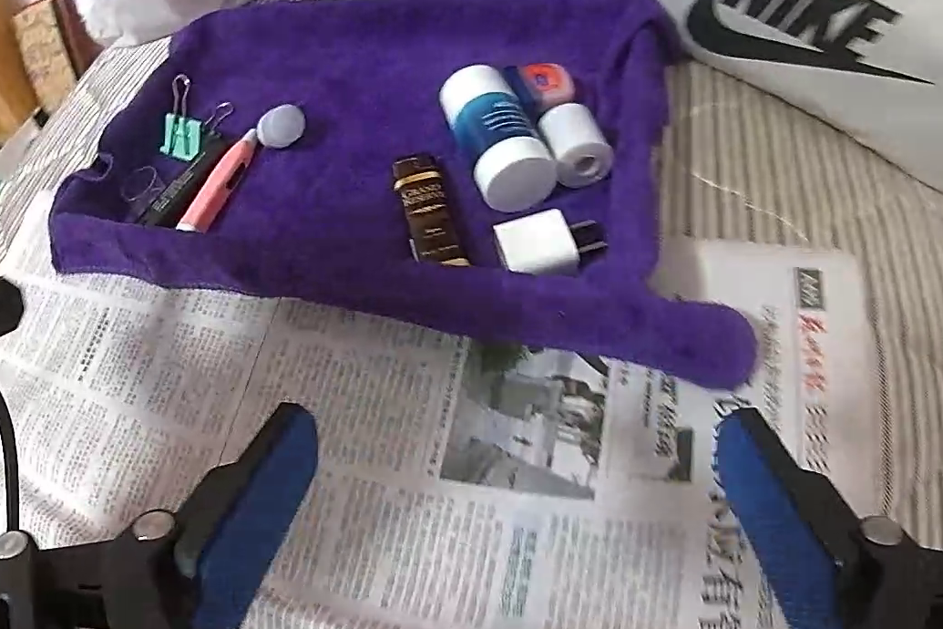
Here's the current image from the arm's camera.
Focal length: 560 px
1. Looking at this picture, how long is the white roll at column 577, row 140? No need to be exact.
42 mm.
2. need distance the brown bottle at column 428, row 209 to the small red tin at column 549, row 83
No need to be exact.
98 mm.
